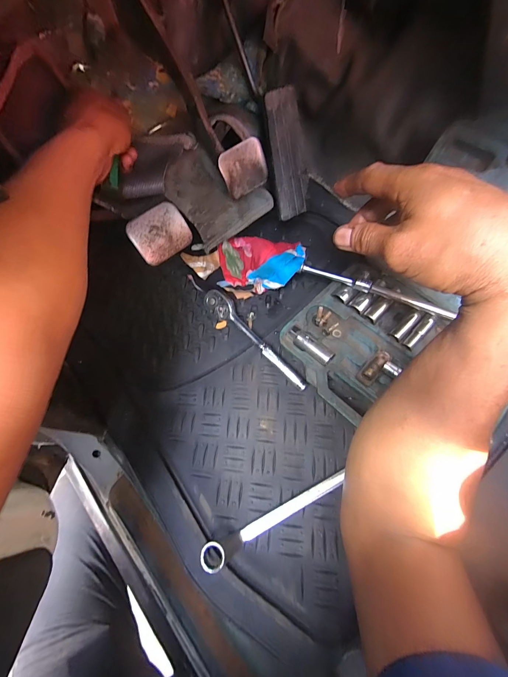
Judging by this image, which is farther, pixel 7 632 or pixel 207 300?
pixel 207 300

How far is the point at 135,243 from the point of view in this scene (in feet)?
0.962

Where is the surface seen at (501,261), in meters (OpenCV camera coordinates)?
(0.130, -0.040, 0.149)

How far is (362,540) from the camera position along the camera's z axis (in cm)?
23.7

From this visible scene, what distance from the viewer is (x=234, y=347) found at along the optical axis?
40.4cm

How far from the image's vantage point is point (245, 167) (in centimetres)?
32.9

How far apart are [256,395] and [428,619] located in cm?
23.7

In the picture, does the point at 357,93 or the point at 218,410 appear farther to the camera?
the point at 357,93

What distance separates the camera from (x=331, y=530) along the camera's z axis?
30.2 centimetres

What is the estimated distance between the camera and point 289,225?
0.482 metres

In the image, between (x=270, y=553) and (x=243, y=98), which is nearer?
(x=270, y=553)

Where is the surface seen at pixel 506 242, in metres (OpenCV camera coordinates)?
(0.132, -0.050, 0.149)

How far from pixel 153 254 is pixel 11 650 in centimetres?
38.9

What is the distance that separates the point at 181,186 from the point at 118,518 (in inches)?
16.16

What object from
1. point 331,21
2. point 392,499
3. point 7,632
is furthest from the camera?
point 331,21

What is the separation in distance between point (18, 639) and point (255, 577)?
224 mm

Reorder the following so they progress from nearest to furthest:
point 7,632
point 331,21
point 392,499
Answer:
point 392,499 < point 7,632 < point 331,21

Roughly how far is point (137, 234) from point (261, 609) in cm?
38.5

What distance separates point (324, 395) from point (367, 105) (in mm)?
413

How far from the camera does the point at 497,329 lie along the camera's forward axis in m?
0.159

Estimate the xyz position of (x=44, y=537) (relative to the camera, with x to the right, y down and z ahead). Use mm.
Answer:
(-209, 199, 285)

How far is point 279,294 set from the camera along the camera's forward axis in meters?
0.440

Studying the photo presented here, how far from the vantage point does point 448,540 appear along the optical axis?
0.209 m
